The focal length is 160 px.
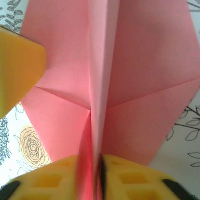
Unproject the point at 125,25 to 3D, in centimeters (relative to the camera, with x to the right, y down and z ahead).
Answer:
(1.3, -3.9, 8.5)

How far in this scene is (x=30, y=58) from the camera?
0.232 feet

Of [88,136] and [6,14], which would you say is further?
[6,14]

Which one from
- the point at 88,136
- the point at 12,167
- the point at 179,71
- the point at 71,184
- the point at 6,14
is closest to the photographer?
the point at 71,184

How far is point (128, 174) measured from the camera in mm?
72

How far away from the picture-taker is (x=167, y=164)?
8.9cm

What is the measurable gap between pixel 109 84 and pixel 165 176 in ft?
0.168

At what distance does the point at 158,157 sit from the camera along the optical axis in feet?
0.297

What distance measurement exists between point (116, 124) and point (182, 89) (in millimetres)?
39

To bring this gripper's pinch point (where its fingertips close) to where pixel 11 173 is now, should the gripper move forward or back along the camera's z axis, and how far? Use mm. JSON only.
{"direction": "forward", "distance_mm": 64}

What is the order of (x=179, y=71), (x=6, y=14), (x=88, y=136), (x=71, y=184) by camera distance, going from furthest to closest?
(x=6, y=14)
(x=88, y=136)
(x=179, y=71)
(x=71, y=184)

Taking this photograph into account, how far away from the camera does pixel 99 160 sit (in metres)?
0.086

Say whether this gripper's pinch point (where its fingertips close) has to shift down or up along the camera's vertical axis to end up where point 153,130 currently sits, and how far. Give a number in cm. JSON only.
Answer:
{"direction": "up", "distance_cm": 1.9}

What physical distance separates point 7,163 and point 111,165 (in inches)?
5.29

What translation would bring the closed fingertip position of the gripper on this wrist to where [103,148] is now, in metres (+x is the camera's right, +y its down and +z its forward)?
(0.008, -0.005, 0.009)

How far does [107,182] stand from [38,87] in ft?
0.223

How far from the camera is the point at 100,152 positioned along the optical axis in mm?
87

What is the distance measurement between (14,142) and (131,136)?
0.379ft

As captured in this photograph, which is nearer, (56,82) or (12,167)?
(56,82)

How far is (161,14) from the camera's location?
8.0 cm

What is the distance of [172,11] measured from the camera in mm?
78

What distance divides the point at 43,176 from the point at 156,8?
0.093 m

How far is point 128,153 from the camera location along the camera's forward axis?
9.6 cm

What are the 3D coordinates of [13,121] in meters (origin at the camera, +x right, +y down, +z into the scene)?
(-0.080, 0.020, 0.145)

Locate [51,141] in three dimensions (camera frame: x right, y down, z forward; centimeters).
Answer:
(-3.4, 2.9, 11.2)

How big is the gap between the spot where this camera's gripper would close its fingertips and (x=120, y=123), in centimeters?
2.8
